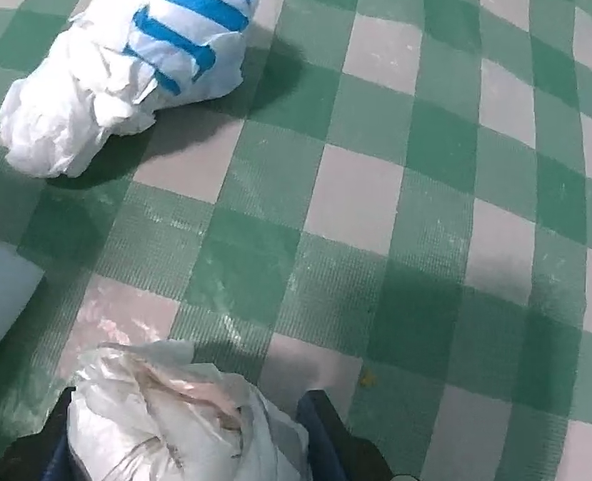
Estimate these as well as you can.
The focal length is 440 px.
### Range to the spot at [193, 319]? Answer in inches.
5.1 inches.

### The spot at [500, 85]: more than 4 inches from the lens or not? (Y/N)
Y.

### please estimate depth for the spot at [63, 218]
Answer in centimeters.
13.3 centimeters.

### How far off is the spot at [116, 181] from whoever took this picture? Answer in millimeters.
140 millimeters.

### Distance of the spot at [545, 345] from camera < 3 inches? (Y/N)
N.

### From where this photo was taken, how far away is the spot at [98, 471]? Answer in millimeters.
75 millimeters.

